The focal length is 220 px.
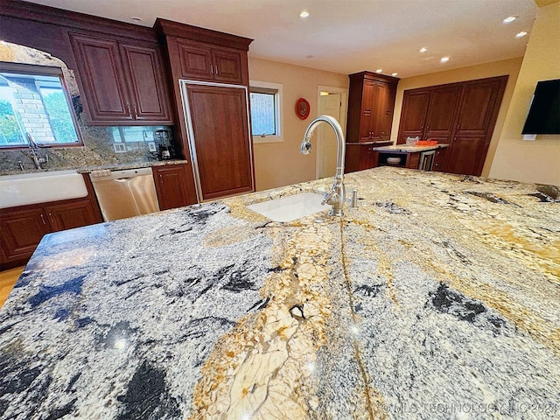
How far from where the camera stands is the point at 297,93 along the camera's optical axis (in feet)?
13.4

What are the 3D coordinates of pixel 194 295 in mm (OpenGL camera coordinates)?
(-205, -205, -528)

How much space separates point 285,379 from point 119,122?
10.2 feet

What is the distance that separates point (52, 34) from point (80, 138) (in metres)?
0.96

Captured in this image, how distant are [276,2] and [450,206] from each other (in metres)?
2.28

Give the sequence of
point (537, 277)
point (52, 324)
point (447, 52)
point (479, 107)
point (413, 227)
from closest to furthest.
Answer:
1. point (52, 324)
2. point (537, 277)
3. point (413, 227)
4. point (447, 52)
5. point (479, 107)

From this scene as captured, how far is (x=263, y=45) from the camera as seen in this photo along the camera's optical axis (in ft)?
9.93

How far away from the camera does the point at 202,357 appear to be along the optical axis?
1.24 feet

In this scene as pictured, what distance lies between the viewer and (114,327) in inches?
17.5

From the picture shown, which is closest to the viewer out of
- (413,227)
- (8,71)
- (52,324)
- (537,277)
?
(52,324)

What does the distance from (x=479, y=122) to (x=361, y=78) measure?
8.18ft

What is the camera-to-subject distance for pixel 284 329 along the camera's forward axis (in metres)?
0.43

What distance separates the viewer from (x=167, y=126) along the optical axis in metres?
2.95

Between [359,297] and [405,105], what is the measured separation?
20.5 feet

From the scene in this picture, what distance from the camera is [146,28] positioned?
7.93 feet

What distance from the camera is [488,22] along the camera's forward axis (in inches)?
98.7

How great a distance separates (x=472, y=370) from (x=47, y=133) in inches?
144

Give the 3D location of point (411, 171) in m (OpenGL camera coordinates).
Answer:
(1.09, 0.31, -1.81)

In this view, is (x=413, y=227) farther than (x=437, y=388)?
Yes

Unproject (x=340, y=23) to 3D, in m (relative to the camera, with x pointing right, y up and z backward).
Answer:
(0.68, 2.08, -2.44)

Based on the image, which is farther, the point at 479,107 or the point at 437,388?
the point at 479,107

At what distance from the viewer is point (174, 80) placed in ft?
8.17

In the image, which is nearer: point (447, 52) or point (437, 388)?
point (437, 388)
